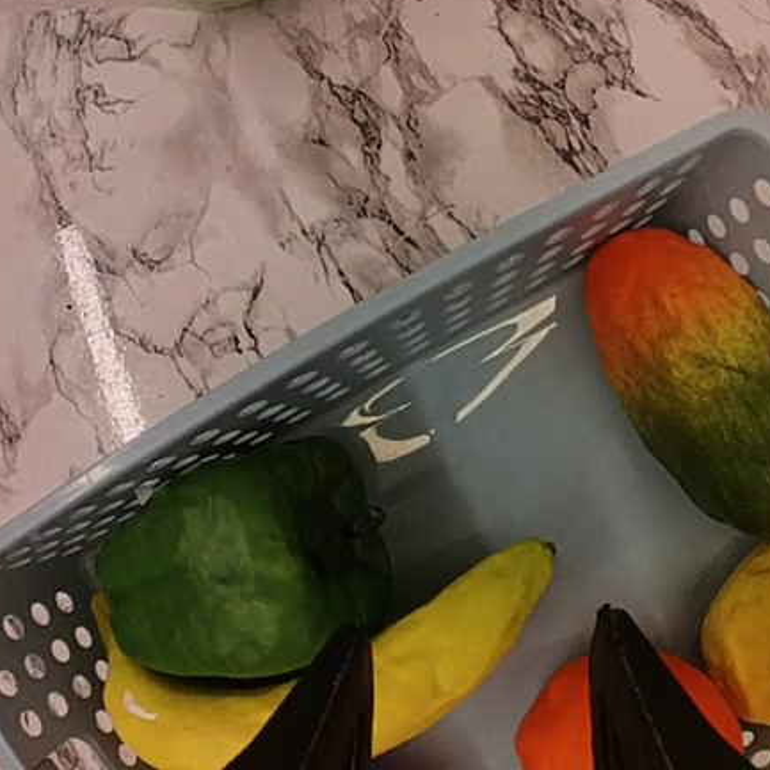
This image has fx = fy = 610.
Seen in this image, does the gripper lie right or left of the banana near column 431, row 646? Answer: right
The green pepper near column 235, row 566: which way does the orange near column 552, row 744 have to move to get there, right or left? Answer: left
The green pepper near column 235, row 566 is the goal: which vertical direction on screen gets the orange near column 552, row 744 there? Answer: up
